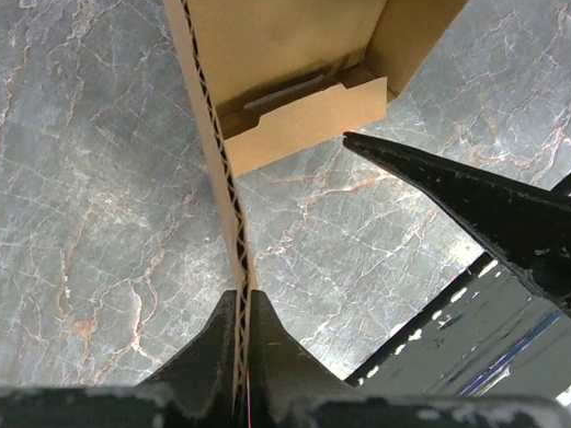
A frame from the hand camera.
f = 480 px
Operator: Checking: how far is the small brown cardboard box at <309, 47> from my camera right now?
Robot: Estimated at 18.4 centimeters.
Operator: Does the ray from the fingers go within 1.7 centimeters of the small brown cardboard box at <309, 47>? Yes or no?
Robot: No
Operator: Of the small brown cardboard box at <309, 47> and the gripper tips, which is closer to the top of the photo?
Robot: The small brown cardboard box at <309, 47> is nearer the top of the photo than the gripper tips.
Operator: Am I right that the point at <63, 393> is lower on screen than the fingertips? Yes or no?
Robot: Yes.
